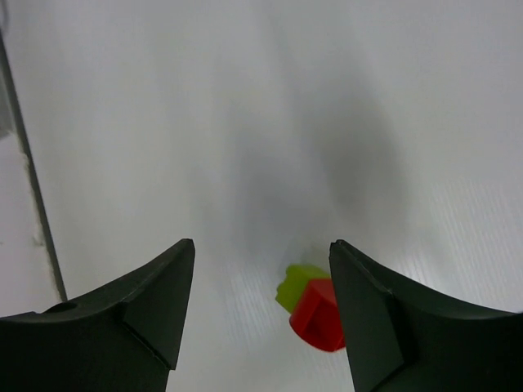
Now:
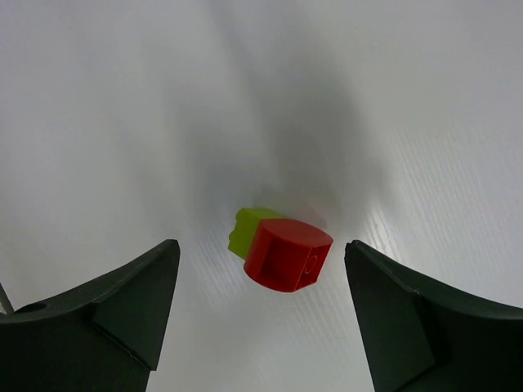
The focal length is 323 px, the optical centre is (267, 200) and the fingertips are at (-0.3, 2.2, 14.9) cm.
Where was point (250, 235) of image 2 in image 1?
[298, 292]
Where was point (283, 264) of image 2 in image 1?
[327, 325]
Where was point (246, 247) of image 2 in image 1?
[293, 302]
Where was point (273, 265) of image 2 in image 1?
[318, 325]
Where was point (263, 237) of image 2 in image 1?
[311, 296]
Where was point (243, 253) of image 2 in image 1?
[290, 307]
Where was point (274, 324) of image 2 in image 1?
[308, 378]
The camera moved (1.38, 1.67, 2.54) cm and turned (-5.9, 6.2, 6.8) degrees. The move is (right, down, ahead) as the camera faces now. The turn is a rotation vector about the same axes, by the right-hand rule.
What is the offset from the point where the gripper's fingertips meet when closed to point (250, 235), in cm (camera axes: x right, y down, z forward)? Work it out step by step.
Same point in image 1: (298, 292)
Lens distortion: small
With the camera's turn undone = (298, 292) rotated by (5.9, -6.2, -6.8) degrees = (271, 254)
Parallax in x = 271 - 250 = 21 px
Pixels from centre = 271 - 267 = 4 px
Depth = (focal length · move right - pixels from centre · move ahead) / parallax = (323 · 1.38 - 4 · 2.54) / 21 = (445.74 - 10.16) / 21 = 435.58 / 21 = 20.7 cm
Right of the camera = (x - centre x) · depth / focal length = (250 - 267) · 20.7 / 323 = -1.1 cm
Down from the camera = (y - centre y) · depth / focal length = (235 - 200) · 20.7 / 323 = 2.2 cm
From the fingertips = (right, down, depth) - fingertips = (-1.1, 2.2, 20.7) - (-0.3, 2.2, 14.9) = (-0.8, 0.0, 5.8) cm
Between the fingers? no
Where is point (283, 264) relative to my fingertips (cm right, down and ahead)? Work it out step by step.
Same point in image 1: (327, 325)
Lens distortion: small
With the camera's turn undone = (327, 325) rotated by (5.9, -6.2, -6.8) degrees = (302, 281)
Parallax in x = 302 - 283 = 19 px
Pixels from centre = 302 - 267 = 35 px
Depth = (focal length · move right - pixels from centre · move ahead) / parallax = (323 · 1.38 - 35 · 2.54) / 19 = (445.74 - 88.9) / 19 = 356.84 / 19 = 18.8 cm
Right of the camera = (x - centre x) · depth / focal length = (283 - 267) · 18.8 / 323 = 0.9 cm
Down from the camera = (y - centre y) · depth / focal length = (264 - 200) · 18.8 / 323 = 3.7 cm
From the fingertips = (right, down, depth) - fingertips = (0.9, 3.7, 18.8) - (-0.3, 2.2, 14.9) = (1.2, 1.5, 3.9) cm
Between the fingers? no
